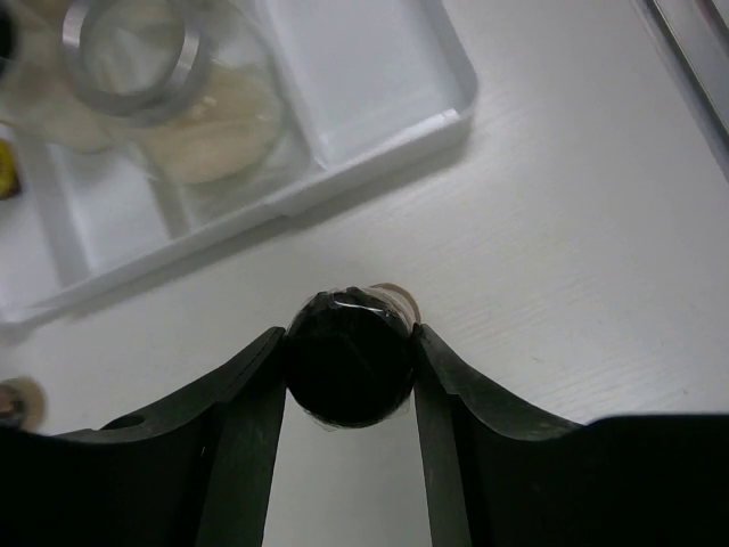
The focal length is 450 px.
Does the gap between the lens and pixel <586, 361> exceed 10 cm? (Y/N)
Y
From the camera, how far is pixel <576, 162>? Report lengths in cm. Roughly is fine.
27 cm
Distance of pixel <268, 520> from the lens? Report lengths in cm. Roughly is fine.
29 cm
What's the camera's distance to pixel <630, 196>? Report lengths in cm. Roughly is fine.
27 cm
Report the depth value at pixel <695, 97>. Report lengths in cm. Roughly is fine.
27 cm
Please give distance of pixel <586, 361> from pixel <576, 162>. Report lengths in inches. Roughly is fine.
5 in
